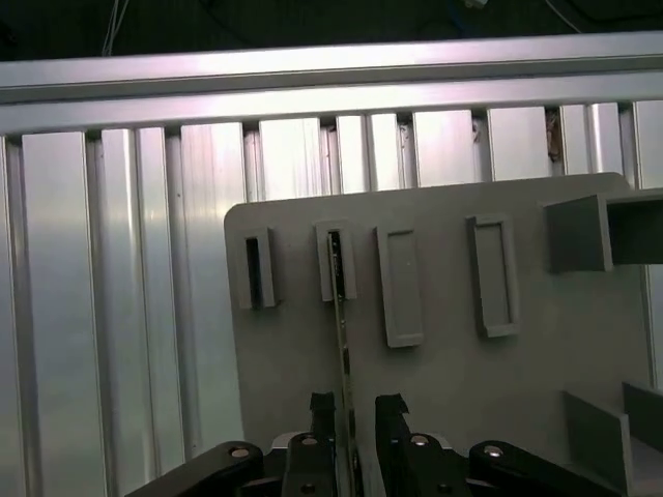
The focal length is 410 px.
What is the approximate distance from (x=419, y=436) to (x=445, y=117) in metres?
0.16

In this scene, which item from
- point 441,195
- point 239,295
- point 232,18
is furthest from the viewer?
point 232,18

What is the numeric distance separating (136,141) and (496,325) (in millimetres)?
202

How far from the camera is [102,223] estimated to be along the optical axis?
0.680 ft

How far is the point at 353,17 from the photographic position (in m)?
1.03

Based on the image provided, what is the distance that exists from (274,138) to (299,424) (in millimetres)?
143

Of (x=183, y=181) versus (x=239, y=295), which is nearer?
(x=239, y=295)

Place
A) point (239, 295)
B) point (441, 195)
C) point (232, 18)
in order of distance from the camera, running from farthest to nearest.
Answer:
point (232, 18)
point (441, 195)
point (239, 295)

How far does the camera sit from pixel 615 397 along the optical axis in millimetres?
205

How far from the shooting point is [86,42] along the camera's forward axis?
3.360ft

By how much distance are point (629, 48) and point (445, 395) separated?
0.21 metres

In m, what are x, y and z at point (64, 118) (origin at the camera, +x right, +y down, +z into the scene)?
(-0.135, -0.068, 0.205)

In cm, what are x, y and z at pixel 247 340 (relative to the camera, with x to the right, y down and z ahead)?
(-4.1, 4.2, 20.1)

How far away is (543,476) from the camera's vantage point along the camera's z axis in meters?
0.10

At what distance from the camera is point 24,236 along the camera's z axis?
0.678 ft

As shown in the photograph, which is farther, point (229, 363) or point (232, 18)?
point (232, 18)

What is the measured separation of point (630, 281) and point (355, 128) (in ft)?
0.53

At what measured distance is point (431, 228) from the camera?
0.20m

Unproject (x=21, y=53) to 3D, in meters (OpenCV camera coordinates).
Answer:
(-0.781, -0.505, 1.021)

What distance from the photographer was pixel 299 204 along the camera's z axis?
0.20 m

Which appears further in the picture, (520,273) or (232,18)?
(232,18)

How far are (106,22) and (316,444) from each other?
1.25 meters

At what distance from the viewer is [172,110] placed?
208 millimetres
